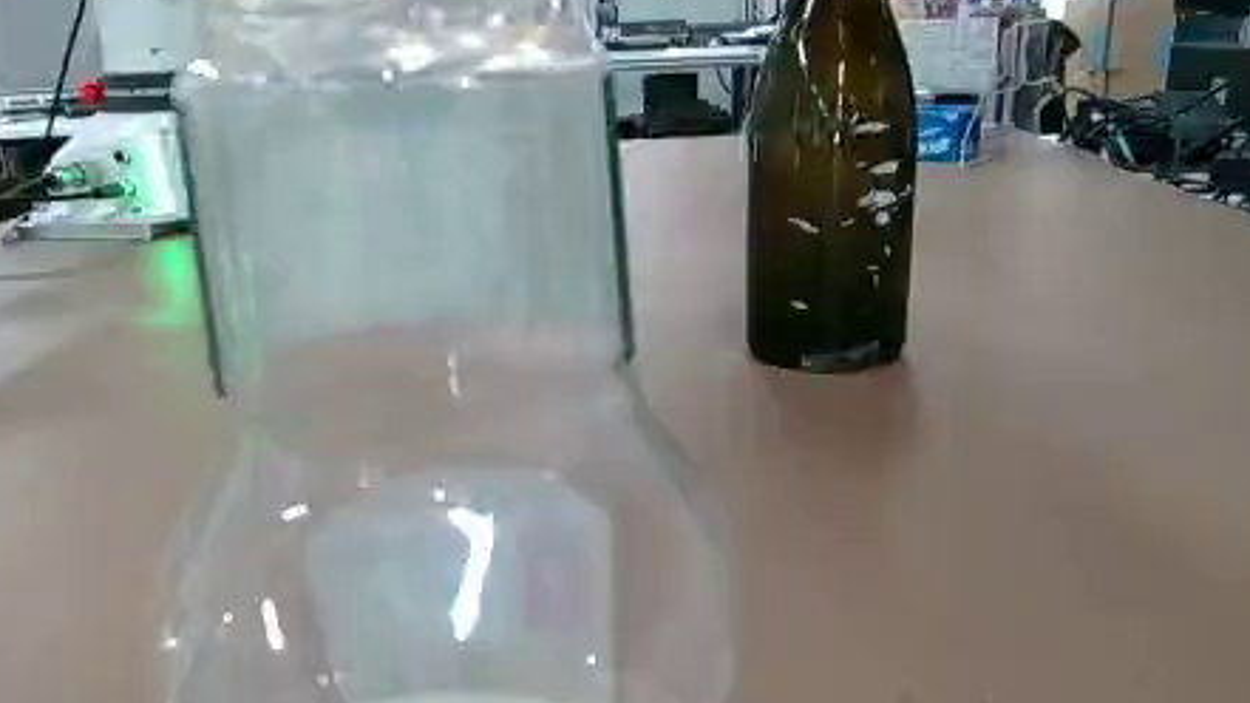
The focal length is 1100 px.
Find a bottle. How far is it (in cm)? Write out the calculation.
Pixel: (829, 134)
Opposite edges: (766, 62), (905, 62)
Size in pixels = 905 - 766 = 139 px
True size: about 6.8 cm
Depth = focal length * true size / size in pixels = 1100 * 6.8 / 139 = 53.8 cm
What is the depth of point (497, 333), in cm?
9.8
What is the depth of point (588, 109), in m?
0.098
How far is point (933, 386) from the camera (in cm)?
54.4
